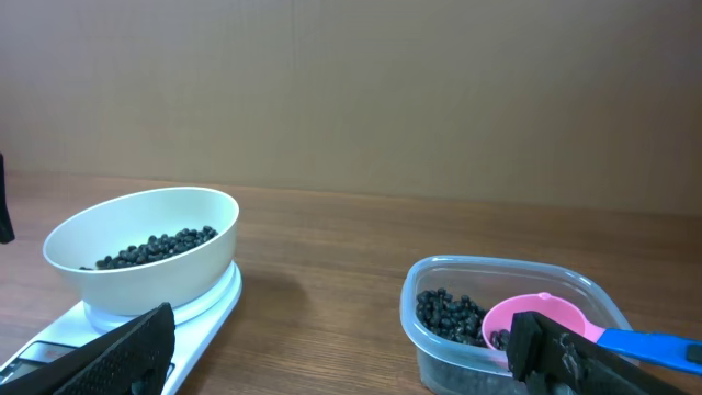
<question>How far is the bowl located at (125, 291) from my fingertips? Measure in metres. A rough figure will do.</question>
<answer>0.26 m</answer>
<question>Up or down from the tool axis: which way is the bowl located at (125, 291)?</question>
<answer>down</answer>
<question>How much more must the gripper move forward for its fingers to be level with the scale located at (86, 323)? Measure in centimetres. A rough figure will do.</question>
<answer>17 cm</answer>
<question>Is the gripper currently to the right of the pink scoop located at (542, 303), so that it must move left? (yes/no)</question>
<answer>no</answer>
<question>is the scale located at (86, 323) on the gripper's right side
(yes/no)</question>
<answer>no</answer>
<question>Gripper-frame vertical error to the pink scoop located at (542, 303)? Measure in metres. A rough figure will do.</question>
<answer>down 0.12 m</answer>
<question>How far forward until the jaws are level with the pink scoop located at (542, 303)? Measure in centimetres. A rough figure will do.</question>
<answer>15 cm</answer>
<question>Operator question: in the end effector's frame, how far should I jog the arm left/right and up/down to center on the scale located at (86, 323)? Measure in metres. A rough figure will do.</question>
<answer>left 0.24 m / down 0.17 m</answer>
